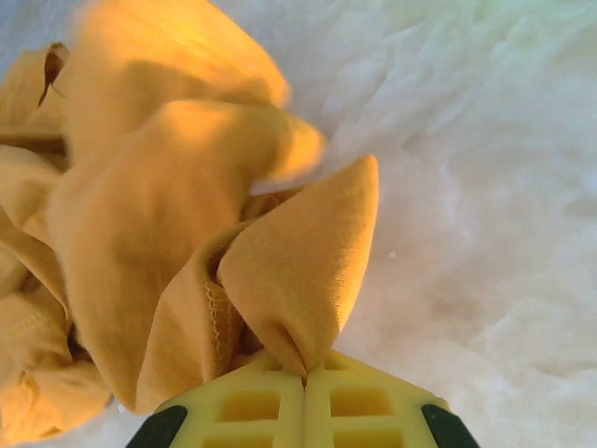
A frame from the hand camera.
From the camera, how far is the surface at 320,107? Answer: 0.216 meters
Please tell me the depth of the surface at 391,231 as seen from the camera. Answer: 0.182 meters
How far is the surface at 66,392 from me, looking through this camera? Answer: 0.215 meters
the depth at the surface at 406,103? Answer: 0.192 meters
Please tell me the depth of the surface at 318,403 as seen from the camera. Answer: 0.065 meters
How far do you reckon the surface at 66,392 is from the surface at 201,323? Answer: 0.183 meters
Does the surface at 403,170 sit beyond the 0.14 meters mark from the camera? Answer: yes
